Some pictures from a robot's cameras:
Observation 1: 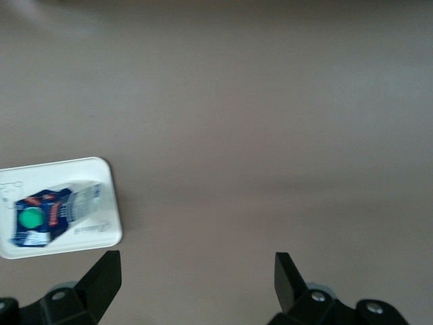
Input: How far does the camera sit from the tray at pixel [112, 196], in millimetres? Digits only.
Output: 627
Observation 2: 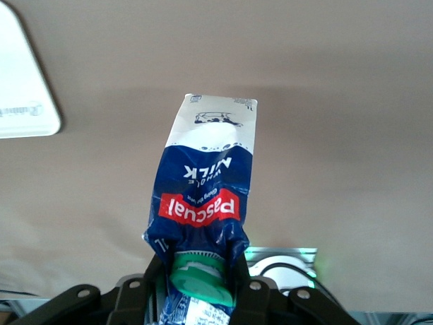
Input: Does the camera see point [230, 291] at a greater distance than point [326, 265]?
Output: No
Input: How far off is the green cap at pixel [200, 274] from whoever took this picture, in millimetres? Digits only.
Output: 128
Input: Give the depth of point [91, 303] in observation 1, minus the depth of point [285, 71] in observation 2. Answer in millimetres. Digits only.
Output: -327
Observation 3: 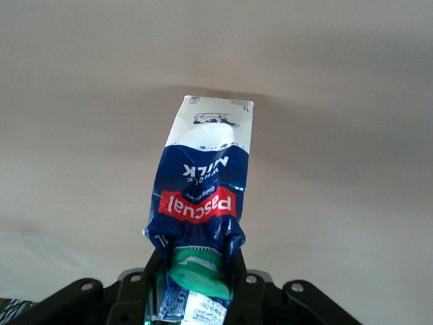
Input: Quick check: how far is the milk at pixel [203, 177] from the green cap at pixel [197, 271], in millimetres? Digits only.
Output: 60
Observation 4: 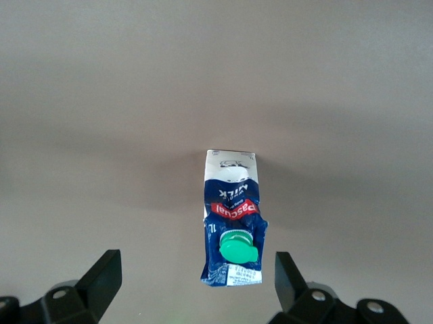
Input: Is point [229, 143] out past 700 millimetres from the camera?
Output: No
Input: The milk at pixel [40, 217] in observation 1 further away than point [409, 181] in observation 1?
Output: No
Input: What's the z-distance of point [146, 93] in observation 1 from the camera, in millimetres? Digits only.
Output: 597
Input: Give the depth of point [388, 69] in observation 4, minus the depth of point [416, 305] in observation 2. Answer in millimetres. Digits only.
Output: -431
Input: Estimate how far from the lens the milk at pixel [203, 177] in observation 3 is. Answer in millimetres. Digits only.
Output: 169
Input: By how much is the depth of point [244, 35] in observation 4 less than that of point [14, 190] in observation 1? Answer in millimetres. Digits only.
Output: 285
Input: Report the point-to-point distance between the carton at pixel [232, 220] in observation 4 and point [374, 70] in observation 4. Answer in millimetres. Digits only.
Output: 288
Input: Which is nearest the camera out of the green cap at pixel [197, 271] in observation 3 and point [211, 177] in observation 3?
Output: green cap at pixel [197, 271] in observation 3
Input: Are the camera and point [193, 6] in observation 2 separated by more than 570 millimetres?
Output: No
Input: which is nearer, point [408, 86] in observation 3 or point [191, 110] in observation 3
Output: point [191, 110] in observation 3
